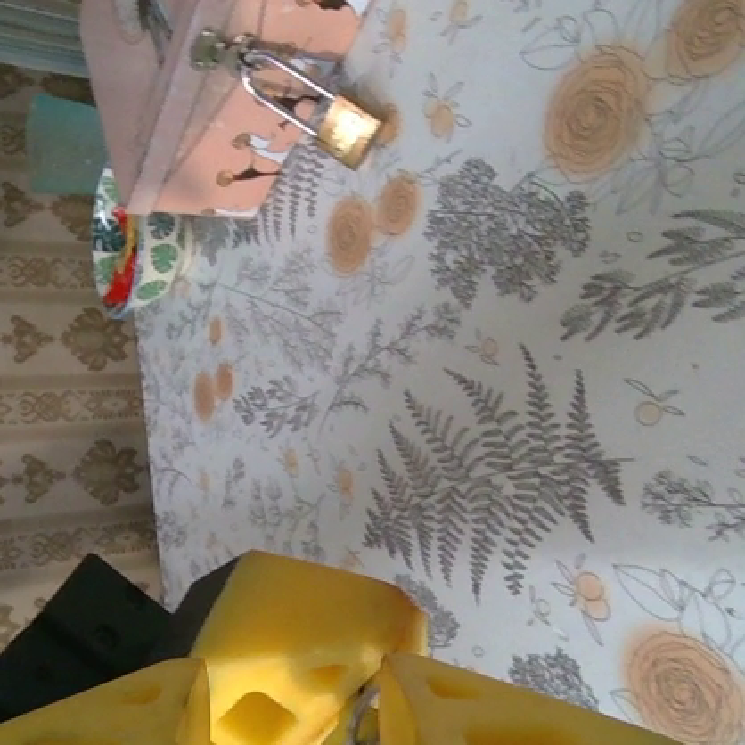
Point to a tiny brass padlock.
(341,123)

